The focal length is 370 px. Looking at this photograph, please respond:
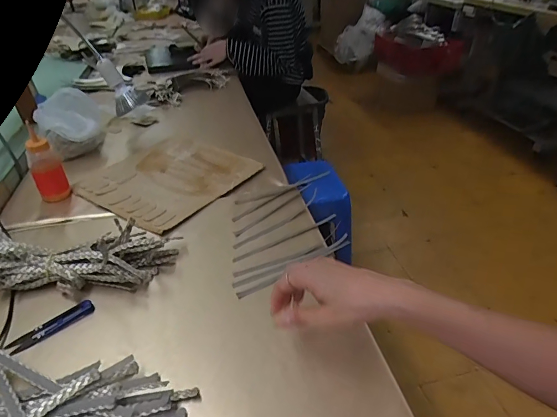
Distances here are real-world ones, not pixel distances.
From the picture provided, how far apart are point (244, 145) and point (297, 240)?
35.5cm

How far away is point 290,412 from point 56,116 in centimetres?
75.0

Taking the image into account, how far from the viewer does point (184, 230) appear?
603 mm

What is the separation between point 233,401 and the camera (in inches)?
15.17

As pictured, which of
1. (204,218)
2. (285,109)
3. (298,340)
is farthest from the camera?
(285,109)

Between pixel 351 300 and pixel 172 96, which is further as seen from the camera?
pixel 172 96

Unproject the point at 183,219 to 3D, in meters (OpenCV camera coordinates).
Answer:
(-0.160, 0.018, 0.626)

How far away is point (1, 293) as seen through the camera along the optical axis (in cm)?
50.3

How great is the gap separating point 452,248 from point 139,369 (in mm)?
1584

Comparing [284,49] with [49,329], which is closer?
[49,329]

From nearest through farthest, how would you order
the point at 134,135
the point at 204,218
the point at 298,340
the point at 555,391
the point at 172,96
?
the point at 555,391 → the point at 298,340 → the point at 204,218 → the point at 134,135 → the point at 172,96

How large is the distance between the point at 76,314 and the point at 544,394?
0.512 m

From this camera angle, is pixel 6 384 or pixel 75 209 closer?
pixel 6 384

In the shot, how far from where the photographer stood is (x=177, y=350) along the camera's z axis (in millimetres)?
437

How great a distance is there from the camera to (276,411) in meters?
0.372

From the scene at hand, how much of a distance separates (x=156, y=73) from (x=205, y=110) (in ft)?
1.530

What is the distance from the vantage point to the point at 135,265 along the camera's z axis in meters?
0.543

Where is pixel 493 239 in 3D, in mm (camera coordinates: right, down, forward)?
(989, 141, 1708)

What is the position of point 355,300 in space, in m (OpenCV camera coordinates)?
(0.072, 0.085, 0.346)

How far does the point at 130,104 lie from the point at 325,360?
0.730 metres

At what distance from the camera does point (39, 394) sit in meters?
0.384

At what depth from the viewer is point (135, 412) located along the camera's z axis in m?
0.369

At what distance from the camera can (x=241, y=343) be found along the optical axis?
17.46 inches
